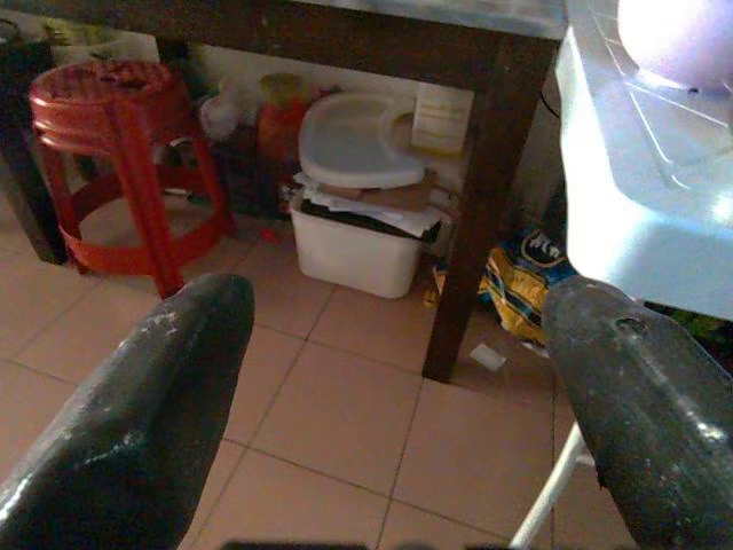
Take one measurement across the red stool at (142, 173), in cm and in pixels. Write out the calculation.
Actual size ≈ 34.3 cm
Endpoints: (54, 198), (209, 155)
Size in pixels = √((209 − 54)² + (198 − 155)²) = 161 px
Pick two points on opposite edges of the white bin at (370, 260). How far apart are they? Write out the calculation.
Actual size ≈ 30.0 cm
Endpoints: (294, 229), (413, 279)
Size in pixels = √((413 − 294)² + (279 − 229)²) = 129 px
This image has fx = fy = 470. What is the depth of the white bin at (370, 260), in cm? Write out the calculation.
Depth = focal length × actual size ÷ size in pixels = 470 × 30.0 ÷ 129 = 109.3 cm
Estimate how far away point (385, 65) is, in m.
0.62
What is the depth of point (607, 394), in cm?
7.6
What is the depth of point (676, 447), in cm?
6.2
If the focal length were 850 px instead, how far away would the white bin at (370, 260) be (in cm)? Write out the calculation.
Depth = focal length × actual size ÷ size in pixels = 850 × 30.0 ÷ 129 = 197.7 cm
